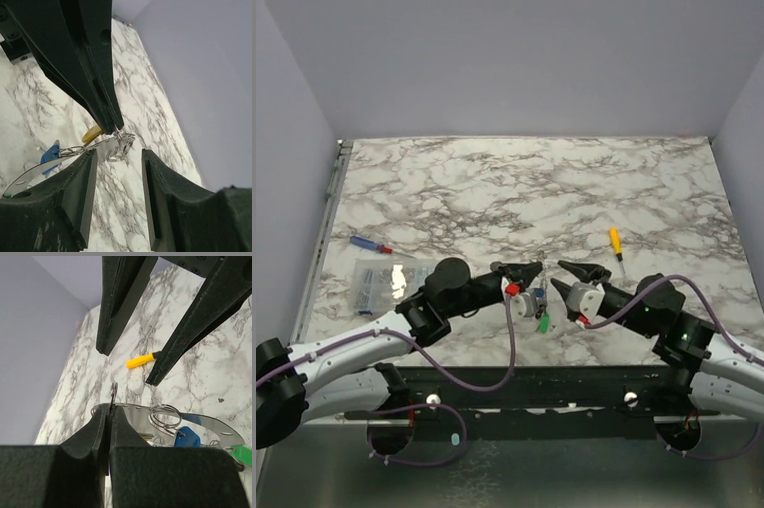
Question: If I'm looking through this camera, how far away is the green-headed key at pixel (250, 458)? Use metres. Roughly is fine.
Answer: 0.25 m

Question: Next: the surface at (163, 320) or the surface at (185, 324), which is closer to the camera?
Answer: the surface at (185, 324)

Question: Relative to the camera, is the surface at (67, 394) farther off than the surface at (91, 438)?
Answer: yep

Question: Quick one: depth of the surface at (208, 388)? Use metres. Roughly is fine.
Answer: 0.35 m

Question: how far away is the surface at (132, 293) from the camera in this shot
Use metres. Roughly is fine.
Answer: 0.12 m

Question: distance camera the surface at (234, 276)
Use metres. Roughly is fine.
Answer: 0.08 m

Question: Determine the distance from the surface at (208, 388) to the green-headed key at pixel (250, 458). Use metres. Roughly is fine.
Answer: 0.13 m

